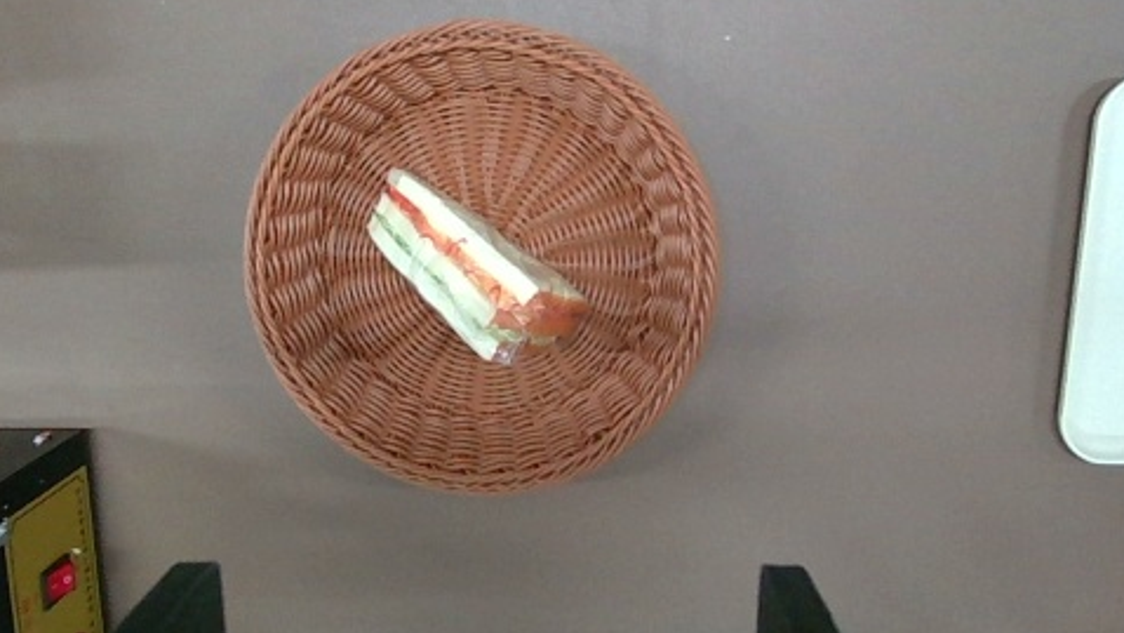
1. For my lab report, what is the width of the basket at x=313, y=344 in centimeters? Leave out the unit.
29.2
